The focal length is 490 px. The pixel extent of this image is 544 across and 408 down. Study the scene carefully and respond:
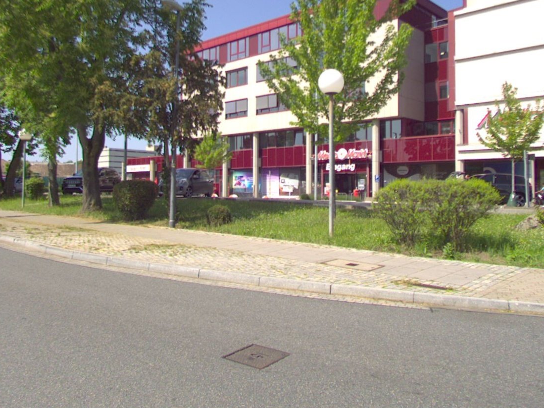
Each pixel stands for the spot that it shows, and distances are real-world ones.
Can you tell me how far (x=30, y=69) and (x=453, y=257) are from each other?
15468 millimetres

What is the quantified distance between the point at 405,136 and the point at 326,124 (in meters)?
32.9

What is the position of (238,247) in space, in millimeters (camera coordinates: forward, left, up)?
(9806, 671, -827)

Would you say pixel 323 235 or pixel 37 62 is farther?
pixel 37 62

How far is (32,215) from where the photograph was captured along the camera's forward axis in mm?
18979

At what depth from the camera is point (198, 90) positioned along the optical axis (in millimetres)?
13574

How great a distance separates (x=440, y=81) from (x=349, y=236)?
3823cm

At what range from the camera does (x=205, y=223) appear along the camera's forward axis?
1402 cm

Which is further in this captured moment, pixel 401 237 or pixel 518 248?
pixel 401 237

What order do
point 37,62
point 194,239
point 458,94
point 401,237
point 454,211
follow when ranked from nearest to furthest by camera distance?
point 454,211
point 401,237
point 194,239
point 37,62
point 458,94

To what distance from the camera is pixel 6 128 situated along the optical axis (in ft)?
89.2

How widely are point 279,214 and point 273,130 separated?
38.0 metres

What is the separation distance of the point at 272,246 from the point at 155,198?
22.3 ft

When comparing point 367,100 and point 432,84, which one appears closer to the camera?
point 367,100

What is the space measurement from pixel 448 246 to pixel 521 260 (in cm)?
127

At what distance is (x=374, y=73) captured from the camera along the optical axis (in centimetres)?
1220

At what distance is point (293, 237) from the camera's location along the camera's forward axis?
11040mm

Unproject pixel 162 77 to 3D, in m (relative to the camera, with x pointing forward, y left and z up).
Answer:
(14.10, 3.20, 3.59)

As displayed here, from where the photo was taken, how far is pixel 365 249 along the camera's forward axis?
31.4ft

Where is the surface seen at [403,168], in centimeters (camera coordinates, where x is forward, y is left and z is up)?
(4629, -1219, 323)

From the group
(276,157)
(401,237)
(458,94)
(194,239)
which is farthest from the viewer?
(276,157)

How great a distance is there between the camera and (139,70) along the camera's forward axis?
13405 millimetres

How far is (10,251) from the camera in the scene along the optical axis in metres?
10.0
